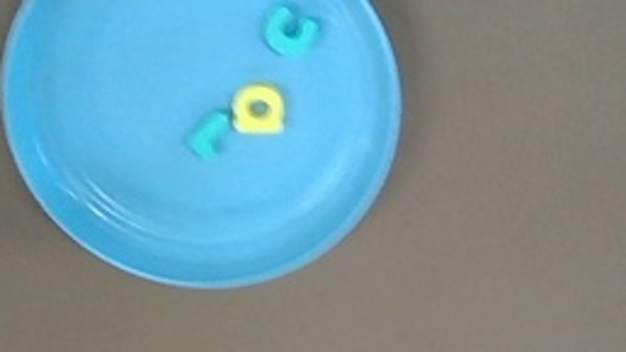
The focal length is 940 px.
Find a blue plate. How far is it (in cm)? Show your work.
Pixel: (139, 32)
Edge pixels: (3, 97), (399, 97)
Size in pixels = 399 − 3 = 396 px
True size ≈ 19.6 cm
Distance = focal length × true size ÷ size in pixels = 940 × 19.6 ÷ 396 = 46.5 cm
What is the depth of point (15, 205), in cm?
52.2
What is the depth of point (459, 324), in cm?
54.4
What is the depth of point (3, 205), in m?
0.522
